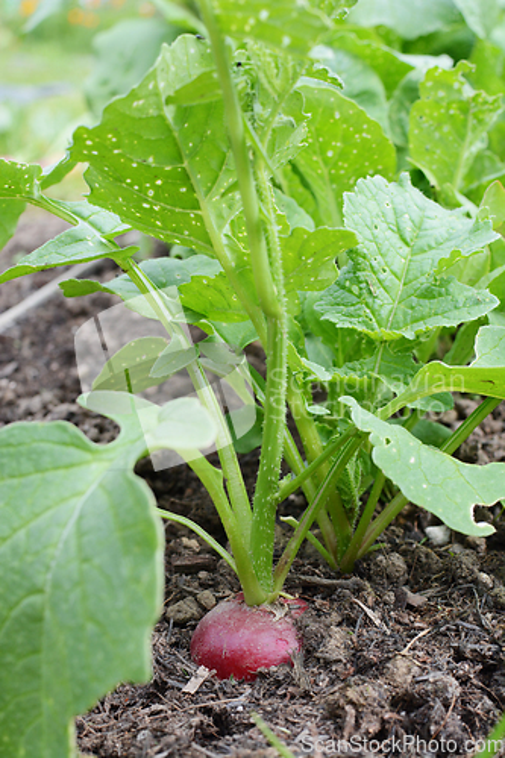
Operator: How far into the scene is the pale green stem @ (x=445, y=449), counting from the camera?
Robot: 0.28 metres
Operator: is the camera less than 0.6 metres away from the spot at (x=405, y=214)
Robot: Yes
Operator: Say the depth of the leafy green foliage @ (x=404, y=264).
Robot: 0.28 metres
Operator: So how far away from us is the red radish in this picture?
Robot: 0.25 metres
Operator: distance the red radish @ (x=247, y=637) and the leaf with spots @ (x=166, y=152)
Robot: 0.14 metres
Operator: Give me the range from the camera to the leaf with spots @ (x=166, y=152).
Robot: 0.24 metres
